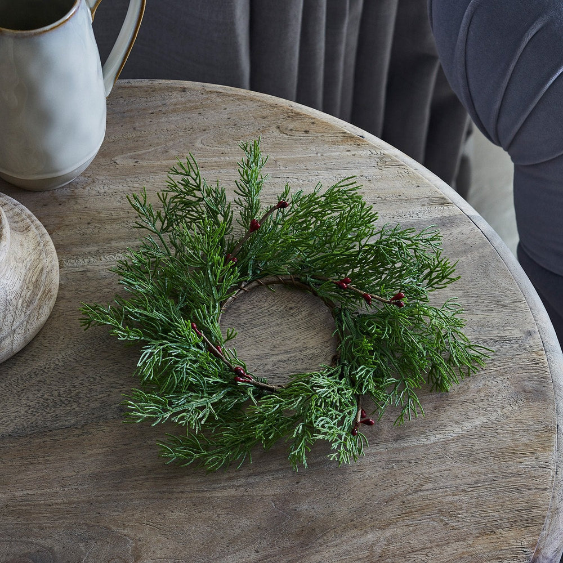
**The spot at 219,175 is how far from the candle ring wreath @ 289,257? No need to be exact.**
120 mm.

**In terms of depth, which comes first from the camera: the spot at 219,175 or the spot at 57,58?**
The spot at 57,58.

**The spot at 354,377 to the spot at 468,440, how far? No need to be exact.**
88 mm.

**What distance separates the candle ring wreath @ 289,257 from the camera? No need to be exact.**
710 mm.

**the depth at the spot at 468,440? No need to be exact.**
643 mm.

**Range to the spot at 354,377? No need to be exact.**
656 mm.

